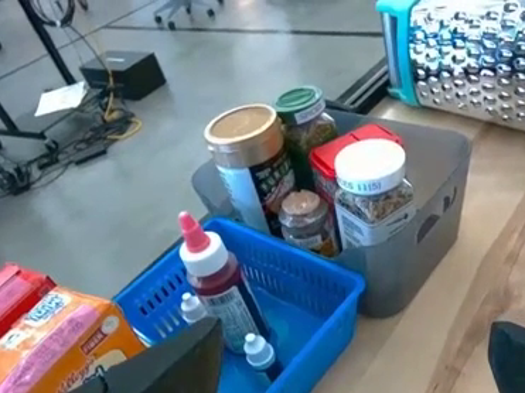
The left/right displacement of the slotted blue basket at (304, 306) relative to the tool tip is 0.7 inches to the left.
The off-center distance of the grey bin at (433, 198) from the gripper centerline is 2.6 inches to the right.
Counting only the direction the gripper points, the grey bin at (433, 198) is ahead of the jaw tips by 7.9 inches.
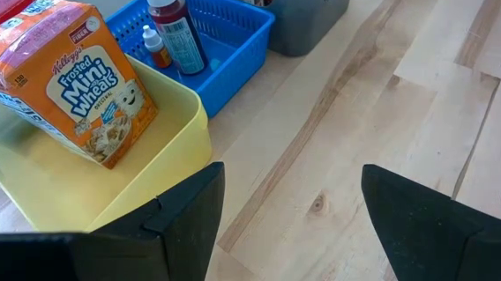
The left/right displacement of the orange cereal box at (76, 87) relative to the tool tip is 5.6 inches to the left.
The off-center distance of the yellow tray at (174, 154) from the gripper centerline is 2.9 inches to the left.
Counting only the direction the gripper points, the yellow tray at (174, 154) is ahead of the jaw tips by 3.1 inches.
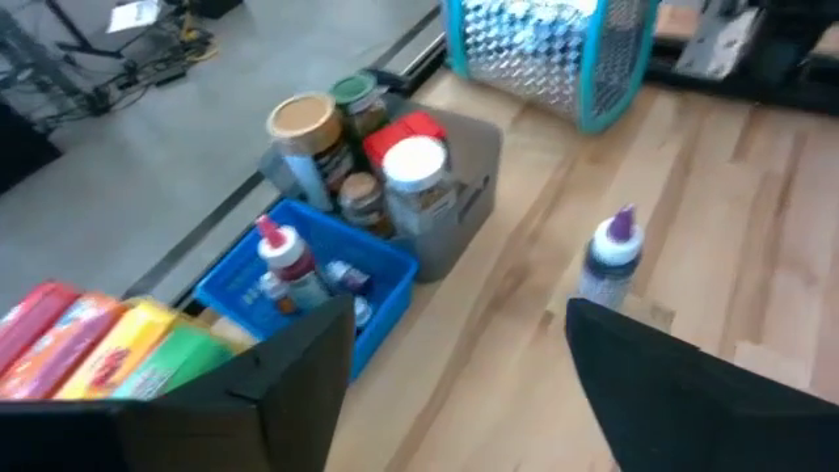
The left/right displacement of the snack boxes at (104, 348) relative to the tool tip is 7.5 inches to the left.
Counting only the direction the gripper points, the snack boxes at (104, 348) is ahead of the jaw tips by 4.1 inches.
